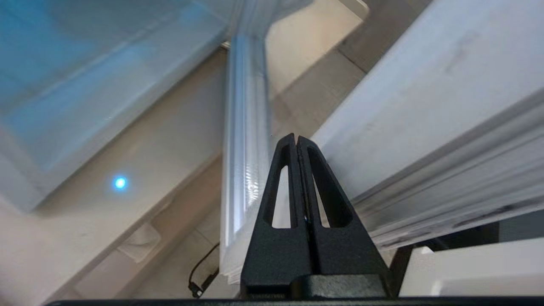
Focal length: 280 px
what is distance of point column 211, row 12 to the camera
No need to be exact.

approx. 42 cm

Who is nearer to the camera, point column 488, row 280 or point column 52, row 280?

point column 52, row 280

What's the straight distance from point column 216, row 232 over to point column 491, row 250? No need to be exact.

approx. 105 cm

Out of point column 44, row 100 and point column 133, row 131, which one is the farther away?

point column 133, row 131

